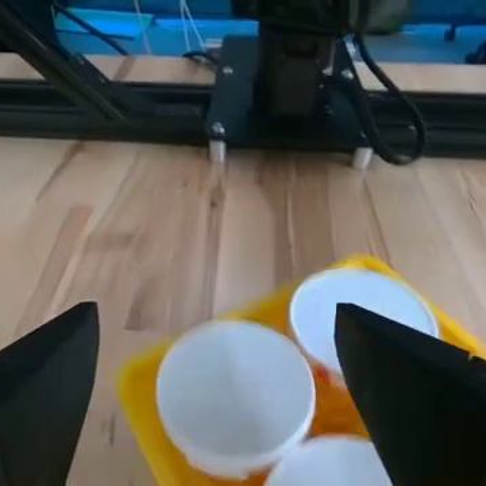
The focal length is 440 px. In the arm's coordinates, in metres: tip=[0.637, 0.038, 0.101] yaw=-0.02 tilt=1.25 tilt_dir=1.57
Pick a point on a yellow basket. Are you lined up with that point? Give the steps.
Yellow basket: pixel (142, 420)
Going straight down, the gripper lands at: (224, 373)
Offset right in the picture ~ -0.024 m
Offset up in the picture ~ -0.008 m
Picture right, in the arm's axes = (cos(yaw), sin(yaw)) = (cos(-0.02), sin(-0.02)) = (1.000, -0.020)
Picture up, in the arm's axes = (-sin(yaw), cos(yaw)) = (0.020, 1.000)
Move = offset right * picture right + offset up * picture up = -0.024 * (1.000, -0.020) + (-0.008) * (0.020, 1.000) = (-0.024, -0.008) m
Target = tip + move = (0.637, 0.038) + (-0.024, -0.008) = (0.613, 0.030) m
Distance to move = sqrt((-0.024)**2 + (-0.008)**2) = 0.025 m
Lined up (within 0.02 m)? 0.025 >= 0.02, so no
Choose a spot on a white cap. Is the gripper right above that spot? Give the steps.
White cap: pixel (343, 285)
Going straight down, the gripper lands at: (224, 373)
Offset right in the picture ~ 0.043 m
Offset up in the picture ~ 0.034 m
Picture right, in the arm's axes = (cos(yaw), sin(yaw)) = (cos(-0.02), sin(-0.02)) = (1.000, -0.020)
Picture up, in the arm's axes = (-sin(yaw), cos(yaw)) = (0.020, 1.000)
Move = offset right * picture right + offset up * picture up = 0.043 * (1.000, -0.020) + 0.034 * (0.020, 1.000) = (0.044, 0.033) m
Target = tip + move = (0.637, 0.038) + (0.044, 0.033) = (0.681, 0.071) m
Distance to move = sqrt(0.044**2 + 0.033**2) = 0.055 m
Lined up (within 0.02 m)? 0.055 >= 0.02, so no
